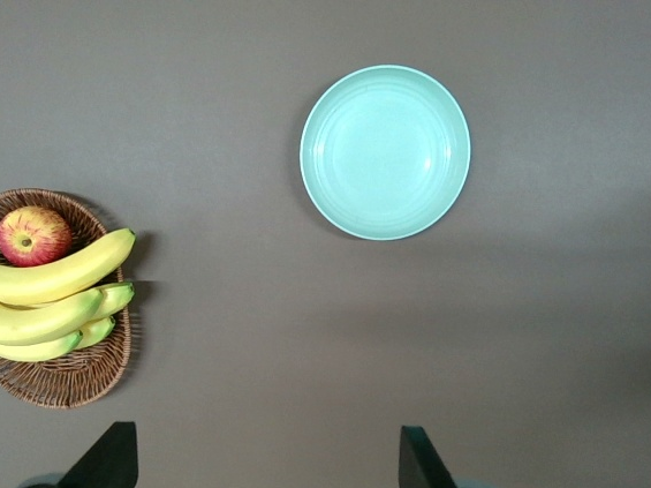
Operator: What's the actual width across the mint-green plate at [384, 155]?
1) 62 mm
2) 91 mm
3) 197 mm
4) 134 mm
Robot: 3
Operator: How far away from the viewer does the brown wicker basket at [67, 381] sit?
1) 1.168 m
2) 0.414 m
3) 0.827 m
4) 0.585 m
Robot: 4
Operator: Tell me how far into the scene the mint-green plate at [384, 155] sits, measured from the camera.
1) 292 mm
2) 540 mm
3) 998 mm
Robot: 2
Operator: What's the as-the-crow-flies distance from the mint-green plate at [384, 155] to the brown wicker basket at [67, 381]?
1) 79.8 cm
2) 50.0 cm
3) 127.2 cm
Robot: 2
